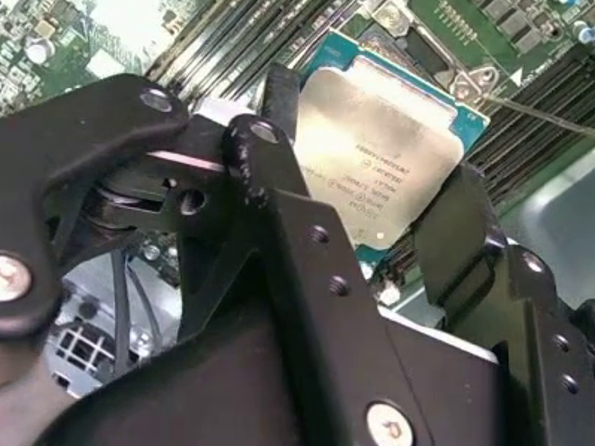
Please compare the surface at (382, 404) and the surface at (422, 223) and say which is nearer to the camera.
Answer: The surface at (382, 404)
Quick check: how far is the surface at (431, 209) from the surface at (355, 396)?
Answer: 0.090m
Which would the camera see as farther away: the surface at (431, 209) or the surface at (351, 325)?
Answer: The surface at (431, 209)
